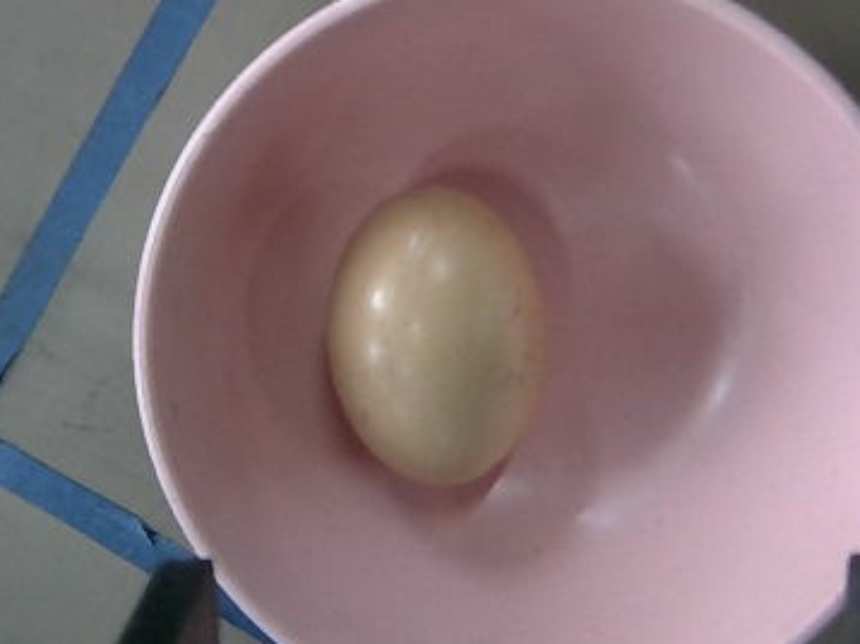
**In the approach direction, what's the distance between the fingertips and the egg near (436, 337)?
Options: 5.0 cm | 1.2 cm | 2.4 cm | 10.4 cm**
5.0 cm

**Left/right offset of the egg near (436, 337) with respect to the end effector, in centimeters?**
left by 1.3 cm

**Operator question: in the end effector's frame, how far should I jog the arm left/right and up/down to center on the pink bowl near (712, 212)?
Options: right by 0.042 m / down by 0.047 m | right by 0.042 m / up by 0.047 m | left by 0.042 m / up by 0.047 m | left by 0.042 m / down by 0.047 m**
right by 0.042 m / up by 0.047 m

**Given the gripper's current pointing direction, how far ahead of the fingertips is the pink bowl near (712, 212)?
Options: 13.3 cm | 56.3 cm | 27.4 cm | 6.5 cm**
6.5 cm

